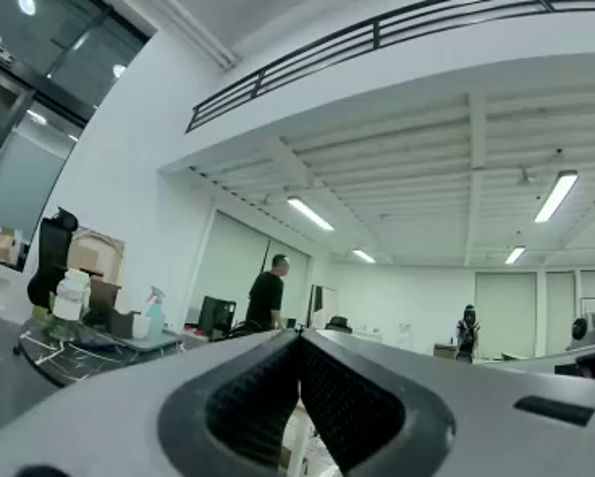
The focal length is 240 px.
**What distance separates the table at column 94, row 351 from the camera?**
55.6 centimetres

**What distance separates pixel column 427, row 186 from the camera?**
288.7 centimetres

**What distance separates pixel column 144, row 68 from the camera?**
285.9 centimetres

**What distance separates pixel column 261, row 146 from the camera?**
247.8 centimetres

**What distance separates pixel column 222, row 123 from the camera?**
249.2 centimetres

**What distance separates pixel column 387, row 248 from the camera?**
548.3 centimetres

